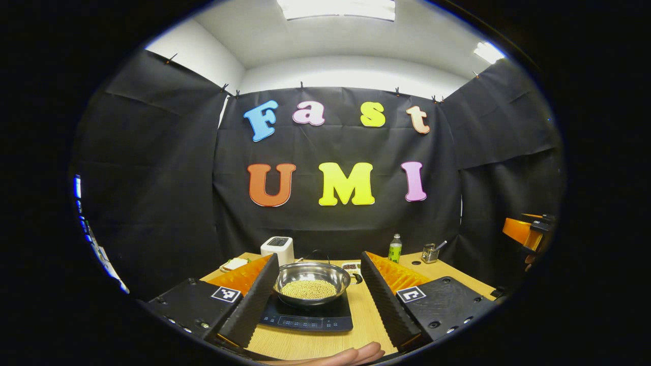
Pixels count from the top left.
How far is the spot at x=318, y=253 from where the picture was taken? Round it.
It's about 36in away.
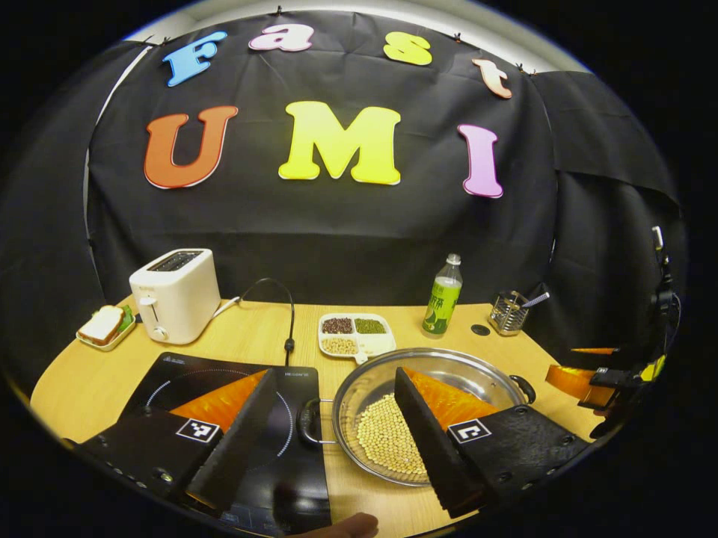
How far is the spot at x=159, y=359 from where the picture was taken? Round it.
It's about 10in away.
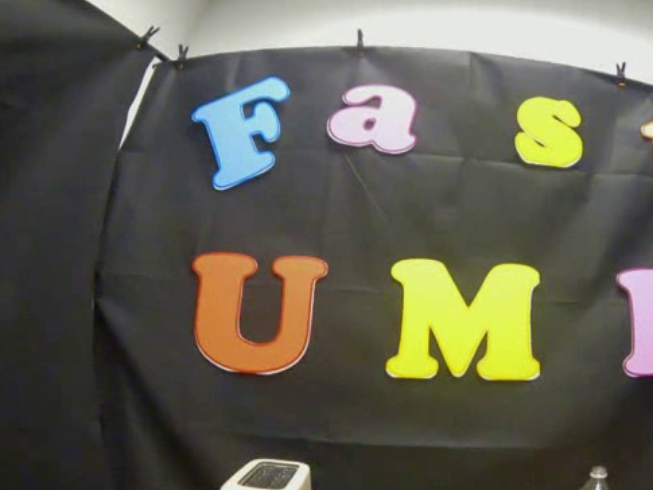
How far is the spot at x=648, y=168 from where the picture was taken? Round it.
It's about 35in away.
